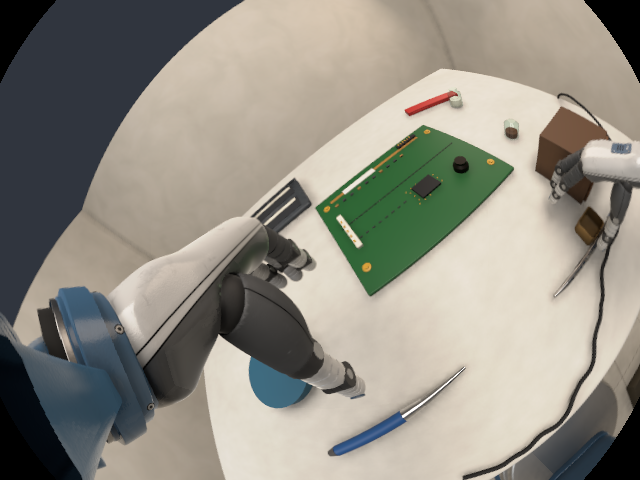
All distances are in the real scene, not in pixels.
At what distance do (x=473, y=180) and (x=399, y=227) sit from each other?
224 millimetres

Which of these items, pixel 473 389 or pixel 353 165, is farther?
pixel 353 165

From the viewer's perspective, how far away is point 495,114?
0.455m

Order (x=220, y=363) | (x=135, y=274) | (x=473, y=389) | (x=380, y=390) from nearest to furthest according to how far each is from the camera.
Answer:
(x=135, y=274) → (x=473, y=389) → (x=380, y=390) → (x=220, y=363)

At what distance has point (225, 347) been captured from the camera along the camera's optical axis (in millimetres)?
597

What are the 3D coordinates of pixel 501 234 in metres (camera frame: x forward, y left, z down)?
(0.326, -0.367, -0.011)

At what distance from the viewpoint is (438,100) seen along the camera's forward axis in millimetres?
619

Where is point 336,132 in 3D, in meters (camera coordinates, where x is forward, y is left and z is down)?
(1.736, -0.146, -0.952)

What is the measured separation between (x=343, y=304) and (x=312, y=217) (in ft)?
1.044

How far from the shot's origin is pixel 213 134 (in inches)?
54.99

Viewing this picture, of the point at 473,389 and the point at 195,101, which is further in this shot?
the point at 195,101

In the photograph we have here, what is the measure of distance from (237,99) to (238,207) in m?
0.965

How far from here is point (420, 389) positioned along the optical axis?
11.02 inches

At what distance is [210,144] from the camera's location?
1437mm

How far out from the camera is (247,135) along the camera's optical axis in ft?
4.943

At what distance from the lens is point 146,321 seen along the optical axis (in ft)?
0.175

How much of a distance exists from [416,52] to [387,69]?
1.410 feet

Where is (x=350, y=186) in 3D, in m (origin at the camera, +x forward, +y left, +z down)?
(0.638, -0.093, -0.163)

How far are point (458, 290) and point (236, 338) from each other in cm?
38.7

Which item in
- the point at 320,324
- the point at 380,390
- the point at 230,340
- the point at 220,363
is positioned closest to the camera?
the point at 230,340

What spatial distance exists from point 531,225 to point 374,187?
422 mm

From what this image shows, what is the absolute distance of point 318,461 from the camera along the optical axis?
0.274m

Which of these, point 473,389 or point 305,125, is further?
point 305,125
